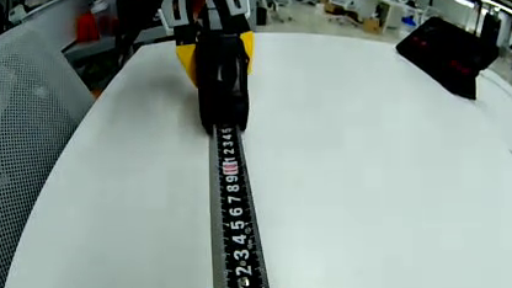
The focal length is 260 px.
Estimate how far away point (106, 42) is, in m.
0.94
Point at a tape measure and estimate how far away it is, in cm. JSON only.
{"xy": [238, 256], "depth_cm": 13.5}
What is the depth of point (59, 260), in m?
0.14
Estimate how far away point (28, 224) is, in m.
0.16
